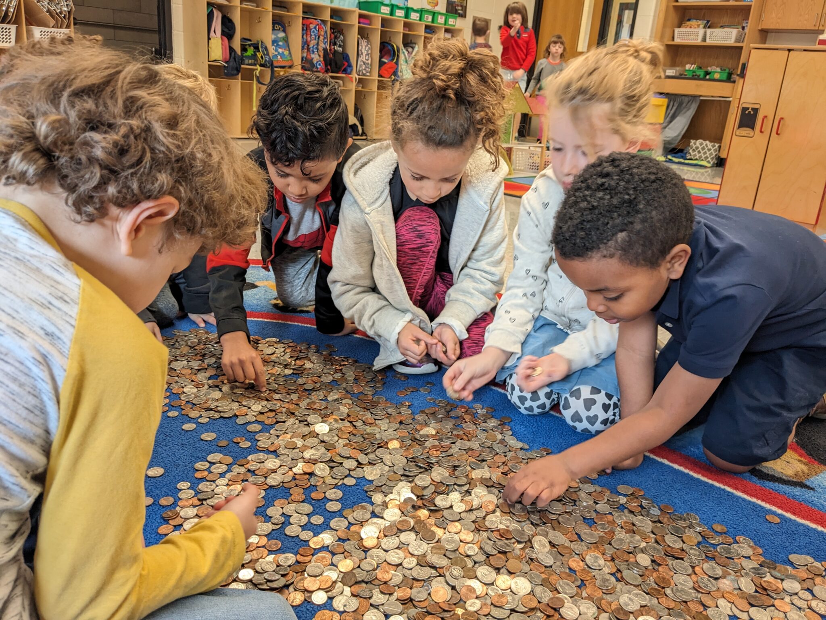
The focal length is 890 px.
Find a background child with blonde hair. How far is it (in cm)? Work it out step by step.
Pixel: (536, 283)
Edge pixels: (532, 411), (605, 48)
Span in the image = sqrt((605 - 532)^2 + (411 - 48)^2) = 370 px
Real span: about 68.7 cm
Distance = focal length * real span / span in the image = 890 * 68.7 / 370 = 165.3 cm
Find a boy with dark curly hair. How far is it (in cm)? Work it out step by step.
Pixel: (288, 215)
Edge pixels: (251, 379), (318, 74)
Span in the image = sqrt((318 - 251)^2 + (379 - 74)^2) = 312 px
Real span: about 60.3 cm
Distance = focal length * real span / span in the image = 890 * 60.3 / 312 = 172.0 cm
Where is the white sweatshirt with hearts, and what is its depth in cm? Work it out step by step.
Pixel: (546, 288)
Edge pixels: (535, 179), (571, 371)
Span in the image = sqrt((571 - 535)^2 + (371 - 179)^2) = 195 px
Real span: about 37.9 cm
Distance = focal length * real span / span in the image = 890 * 37.9 / 195 = 173.0 cm
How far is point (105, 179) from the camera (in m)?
0.945
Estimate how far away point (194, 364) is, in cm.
172.4
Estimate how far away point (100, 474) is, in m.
0.927
